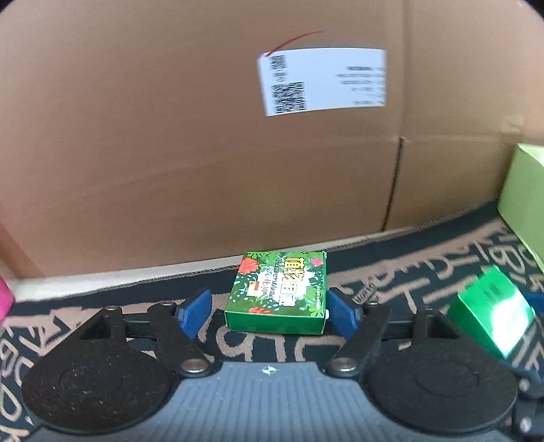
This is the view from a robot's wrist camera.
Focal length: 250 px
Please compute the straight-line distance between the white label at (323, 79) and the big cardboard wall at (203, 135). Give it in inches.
3 inches

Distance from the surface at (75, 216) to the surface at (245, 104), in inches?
7 inches

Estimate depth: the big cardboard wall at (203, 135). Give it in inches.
6 inches

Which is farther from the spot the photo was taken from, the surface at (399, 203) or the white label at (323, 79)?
The surface at (399, 203)

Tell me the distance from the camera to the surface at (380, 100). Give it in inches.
6 inches

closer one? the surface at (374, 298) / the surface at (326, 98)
The surface at (326, 98)

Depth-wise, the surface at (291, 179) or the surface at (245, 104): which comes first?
The surface at (245, 104)

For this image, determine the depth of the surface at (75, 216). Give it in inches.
6 inches

